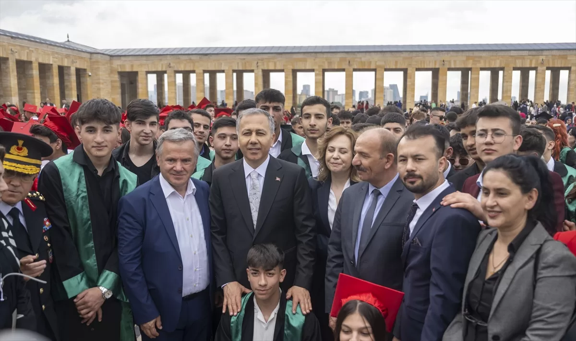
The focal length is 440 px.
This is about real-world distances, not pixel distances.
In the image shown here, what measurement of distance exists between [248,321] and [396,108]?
22.2 feet

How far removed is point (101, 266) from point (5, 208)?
920 millimetres

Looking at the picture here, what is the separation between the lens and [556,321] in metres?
2.35

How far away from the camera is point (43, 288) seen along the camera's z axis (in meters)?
3.49

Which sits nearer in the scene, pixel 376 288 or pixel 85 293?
pixel 376 288

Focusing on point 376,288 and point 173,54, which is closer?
point 376,288

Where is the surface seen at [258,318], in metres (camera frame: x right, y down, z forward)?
(-0.25, 1.25, 3.68)

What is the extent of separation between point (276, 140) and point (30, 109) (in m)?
9.86

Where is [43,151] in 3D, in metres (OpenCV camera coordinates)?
(-1.92, -0.15, 3.42)

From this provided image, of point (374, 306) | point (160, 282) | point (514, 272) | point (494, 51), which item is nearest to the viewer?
point (514, 272)

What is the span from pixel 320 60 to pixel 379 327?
126ft

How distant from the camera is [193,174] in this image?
5.32 metres

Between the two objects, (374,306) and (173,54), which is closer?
(374,306)

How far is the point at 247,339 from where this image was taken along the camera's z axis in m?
3.62

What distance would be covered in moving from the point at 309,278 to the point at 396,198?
3.45 feet

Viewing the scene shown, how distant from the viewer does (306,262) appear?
383 cm

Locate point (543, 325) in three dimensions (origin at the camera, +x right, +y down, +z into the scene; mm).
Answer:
(1384, 842, 2367)

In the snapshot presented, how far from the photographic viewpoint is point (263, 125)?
3.91 meters

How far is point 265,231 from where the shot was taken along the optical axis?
381 cm

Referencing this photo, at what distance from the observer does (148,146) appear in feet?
17.8

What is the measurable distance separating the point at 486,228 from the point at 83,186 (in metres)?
3.21

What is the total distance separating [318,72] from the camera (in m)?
39.8

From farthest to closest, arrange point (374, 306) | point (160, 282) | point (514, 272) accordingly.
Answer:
point (160, 282) → point (374, 306) → point (514, 272)
